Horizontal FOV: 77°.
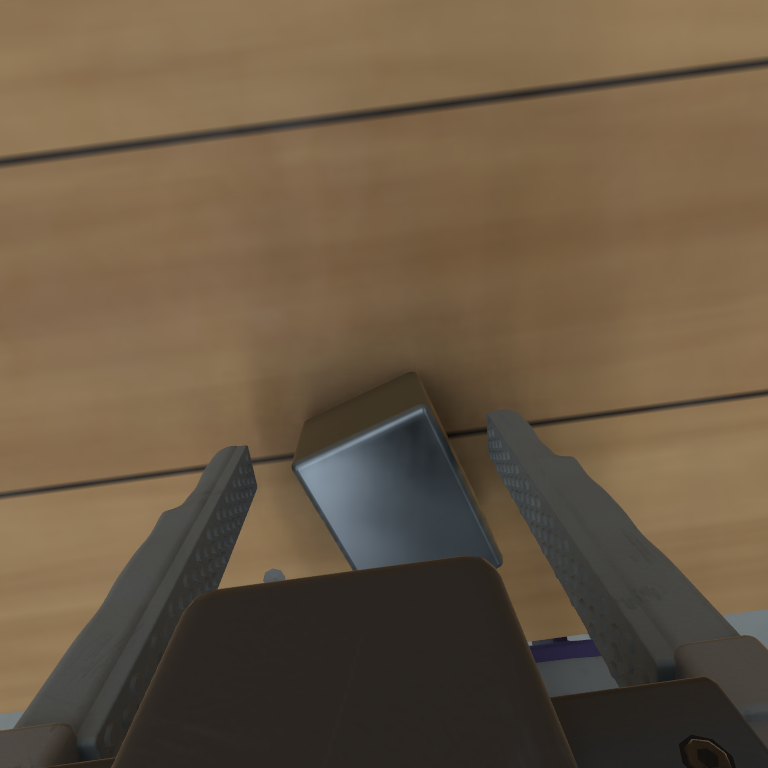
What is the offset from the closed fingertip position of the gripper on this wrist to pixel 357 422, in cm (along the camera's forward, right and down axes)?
(-0.5, -0.4, -1.0)

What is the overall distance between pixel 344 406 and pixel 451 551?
0.212 ft

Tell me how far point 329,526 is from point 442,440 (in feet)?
0.158

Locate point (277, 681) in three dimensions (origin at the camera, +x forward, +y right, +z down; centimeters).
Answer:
(3.7, -0.8, 2.3)

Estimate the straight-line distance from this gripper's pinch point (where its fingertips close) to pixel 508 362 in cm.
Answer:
6.6

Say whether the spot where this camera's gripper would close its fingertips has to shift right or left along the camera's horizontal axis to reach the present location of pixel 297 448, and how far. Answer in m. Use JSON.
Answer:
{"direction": "left", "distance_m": 0.025}

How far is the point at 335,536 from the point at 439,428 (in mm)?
52

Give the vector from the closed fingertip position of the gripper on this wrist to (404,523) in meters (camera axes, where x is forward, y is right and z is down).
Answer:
(-0.003, 0.012, 0.024)

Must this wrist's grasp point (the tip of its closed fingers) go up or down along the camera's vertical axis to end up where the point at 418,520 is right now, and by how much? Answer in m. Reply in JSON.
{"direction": "down", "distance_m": 0.023}

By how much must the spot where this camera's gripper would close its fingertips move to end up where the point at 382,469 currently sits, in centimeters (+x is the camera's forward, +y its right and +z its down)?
(-1.0, 0.4, 0.5)

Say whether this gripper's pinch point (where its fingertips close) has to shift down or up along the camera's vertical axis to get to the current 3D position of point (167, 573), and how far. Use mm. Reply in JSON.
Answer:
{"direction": "down", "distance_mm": 17}

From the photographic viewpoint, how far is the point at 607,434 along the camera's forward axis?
202 mm

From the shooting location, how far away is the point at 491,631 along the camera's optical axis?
0.128 feet

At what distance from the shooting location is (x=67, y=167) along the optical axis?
0.162 metres

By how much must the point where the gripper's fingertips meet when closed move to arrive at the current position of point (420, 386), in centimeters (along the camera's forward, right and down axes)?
(0.3, 1.7, -2.2)

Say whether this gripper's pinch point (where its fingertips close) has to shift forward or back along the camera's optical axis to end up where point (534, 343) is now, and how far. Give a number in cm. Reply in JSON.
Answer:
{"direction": "forward", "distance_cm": 2.1}

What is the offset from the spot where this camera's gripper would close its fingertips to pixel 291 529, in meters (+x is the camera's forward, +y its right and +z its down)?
(0.042, -0.035, 0.040)

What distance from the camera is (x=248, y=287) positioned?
0.177m

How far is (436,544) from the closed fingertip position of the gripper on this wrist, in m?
0.040

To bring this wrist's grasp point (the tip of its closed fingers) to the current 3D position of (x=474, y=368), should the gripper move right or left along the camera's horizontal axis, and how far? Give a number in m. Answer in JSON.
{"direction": "right", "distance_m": 0.040}
